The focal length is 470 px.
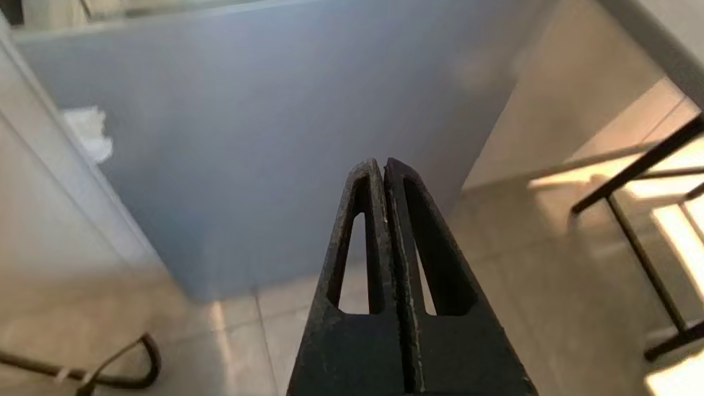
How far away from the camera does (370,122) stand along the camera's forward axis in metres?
0.674

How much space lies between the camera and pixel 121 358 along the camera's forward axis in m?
1.083

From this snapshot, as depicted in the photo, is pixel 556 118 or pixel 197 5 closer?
pixel 197 5

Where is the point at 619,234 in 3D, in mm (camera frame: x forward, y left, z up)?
(1254, -716, -97)

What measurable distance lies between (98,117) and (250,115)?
0.563 ft

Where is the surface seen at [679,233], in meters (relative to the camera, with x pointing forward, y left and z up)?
(1.297, -0.908, -0.099)

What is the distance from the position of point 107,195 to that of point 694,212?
1.498m

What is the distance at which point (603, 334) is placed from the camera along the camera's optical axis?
1.137 m

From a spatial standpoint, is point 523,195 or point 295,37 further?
point 523,195

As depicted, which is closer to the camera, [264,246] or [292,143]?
[292,143]

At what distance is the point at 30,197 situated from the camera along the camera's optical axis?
70.7cm

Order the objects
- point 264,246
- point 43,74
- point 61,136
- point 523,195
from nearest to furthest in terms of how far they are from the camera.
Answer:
point 43,74, point 61,136, point 264,246, point 523,195

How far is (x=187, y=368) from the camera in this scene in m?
1.077

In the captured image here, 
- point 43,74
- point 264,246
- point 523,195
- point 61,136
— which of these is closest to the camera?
point 43,74

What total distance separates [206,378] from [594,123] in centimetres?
108.7

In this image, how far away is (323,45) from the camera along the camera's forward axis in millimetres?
524

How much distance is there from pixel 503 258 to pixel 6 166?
1.056 m

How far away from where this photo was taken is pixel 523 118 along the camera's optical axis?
98.1 cm

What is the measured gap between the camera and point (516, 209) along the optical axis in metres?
1.261

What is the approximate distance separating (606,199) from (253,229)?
904 mm

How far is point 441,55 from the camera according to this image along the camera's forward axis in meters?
0.601

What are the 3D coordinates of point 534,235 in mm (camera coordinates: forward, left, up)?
(1233, -480, -99)

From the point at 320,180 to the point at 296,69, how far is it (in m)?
0.257
